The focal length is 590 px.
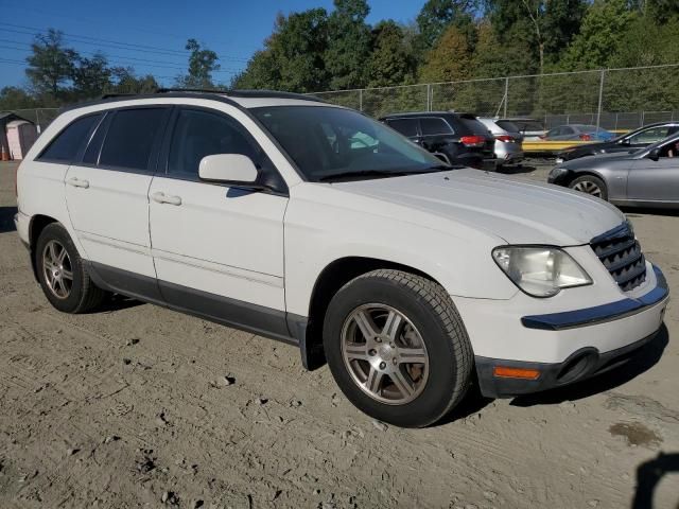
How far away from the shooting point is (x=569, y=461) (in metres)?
2.75

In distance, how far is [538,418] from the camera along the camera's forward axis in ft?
10.3

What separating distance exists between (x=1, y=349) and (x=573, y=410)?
3.85m

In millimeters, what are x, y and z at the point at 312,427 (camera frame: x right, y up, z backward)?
(-143, -918, -3098)

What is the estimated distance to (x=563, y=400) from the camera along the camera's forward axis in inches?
131

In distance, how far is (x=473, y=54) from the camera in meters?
61.0

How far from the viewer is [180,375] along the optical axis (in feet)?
12.3

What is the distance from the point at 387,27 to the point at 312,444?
67464mm

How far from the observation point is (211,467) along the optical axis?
2.76m

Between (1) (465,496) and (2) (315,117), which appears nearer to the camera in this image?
(1) (465,496)

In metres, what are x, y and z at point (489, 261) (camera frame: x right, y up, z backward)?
(0.68, -0.03, -2.64)

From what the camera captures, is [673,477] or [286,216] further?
[286,216]

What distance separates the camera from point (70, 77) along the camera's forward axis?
227 feet

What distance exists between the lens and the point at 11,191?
1472 cm

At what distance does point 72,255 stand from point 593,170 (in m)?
7.79

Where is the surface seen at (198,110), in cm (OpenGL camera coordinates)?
(-93, 95, -386)

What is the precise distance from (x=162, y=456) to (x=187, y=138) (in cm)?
204

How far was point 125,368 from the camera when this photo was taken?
3.87 meters

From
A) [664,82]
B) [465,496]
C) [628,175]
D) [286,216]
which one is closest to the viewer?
[465,496]

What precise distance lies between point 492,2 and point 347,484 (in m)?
68.4

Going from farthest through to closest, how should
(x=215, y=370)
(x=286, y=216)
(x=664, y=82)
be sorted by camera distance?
(x=664, y=82) → (x=215, y=370) → (x=286, y=216)

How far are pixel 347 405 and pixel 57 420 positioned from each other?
62.5 inches
